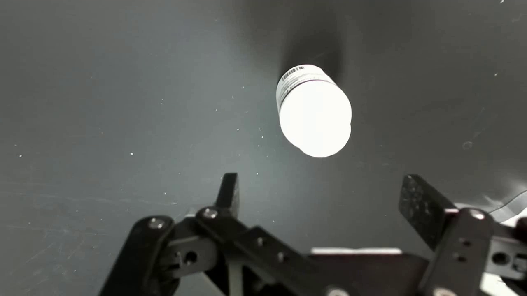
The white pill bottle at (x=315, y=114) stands 100 mm high.
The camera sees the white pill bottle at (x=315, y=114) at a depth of 214 mm.
